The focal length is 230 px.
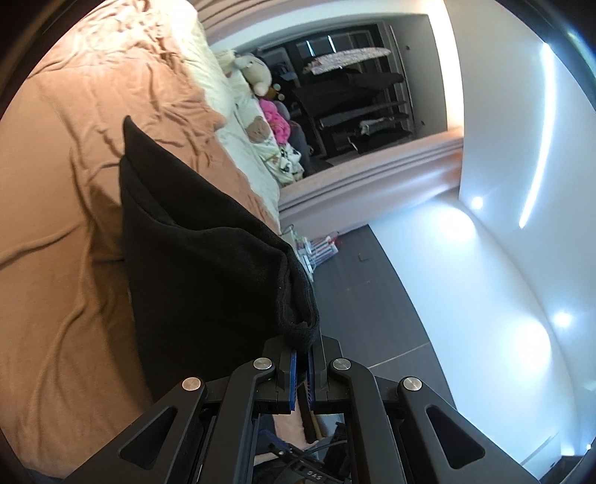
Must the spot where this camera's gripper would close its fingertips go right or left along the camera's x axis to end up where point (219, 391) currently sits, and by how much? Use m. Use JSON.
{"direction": "left", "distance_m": 0.027}

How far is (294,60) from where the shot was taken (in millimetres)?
1643

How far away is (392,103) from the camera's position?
1.669 metres

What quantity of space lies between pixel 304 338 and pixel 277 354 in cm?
1.3

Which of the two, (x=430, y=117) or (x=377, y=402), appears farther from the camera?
(x=430, y=117)

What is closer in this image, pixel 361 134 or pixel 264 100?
pixel 264 100

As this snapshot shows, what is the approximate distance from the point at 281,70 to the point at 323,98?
66.8 centimetres

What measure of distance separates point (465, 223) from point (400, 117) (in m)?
1.255

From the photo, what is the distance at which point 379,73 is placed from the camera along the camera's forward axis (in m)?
1.434

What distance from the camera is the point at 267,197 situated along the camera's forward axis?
4.297ft

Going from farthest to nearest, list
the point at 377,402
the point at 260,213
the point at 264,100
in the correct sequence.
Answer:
the point at 264,100 → the point at 260,213 → the point at 377,402

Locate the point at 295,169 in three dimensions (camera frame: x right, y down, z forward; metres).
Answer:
(-0.037, -0.755, 1.883)

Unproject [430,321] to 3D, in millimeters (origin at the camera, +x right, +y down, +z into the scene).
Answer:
(983, 491, 1479)

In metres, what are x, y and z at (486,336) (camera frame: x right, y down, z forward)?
(1.405, 0.604, 1.222)

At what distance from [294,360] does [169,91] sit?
2.536 ft

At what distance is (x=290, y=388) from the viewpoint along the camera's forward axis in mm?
70

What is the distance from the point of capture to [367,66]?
5.862 ft

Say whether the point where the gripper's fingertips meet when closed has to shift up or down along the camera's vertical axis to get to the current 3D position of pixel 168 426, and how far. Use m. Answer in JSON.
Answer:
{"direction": "down", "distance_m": 0.019}

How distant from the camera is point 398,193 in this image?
1.912m

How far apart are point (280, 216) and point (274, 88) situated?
1.212 meters

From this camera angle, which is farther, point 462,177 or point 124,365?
point 462,177

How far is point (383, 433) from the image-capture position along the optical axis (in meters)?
0.044

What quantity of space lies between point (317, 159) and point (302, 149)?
0.611 m

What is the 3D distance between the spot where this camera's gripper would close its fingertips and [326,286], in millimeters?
1869

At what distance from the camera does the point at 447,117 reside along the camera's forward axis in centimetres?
147.7

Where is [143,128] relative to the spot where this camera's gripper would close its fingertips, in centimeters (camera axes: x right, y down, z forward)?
(-36.1, -33.0, 24.2)

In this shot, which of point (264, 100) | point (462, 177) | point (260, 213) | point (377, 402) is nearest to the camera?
point (377, 402)
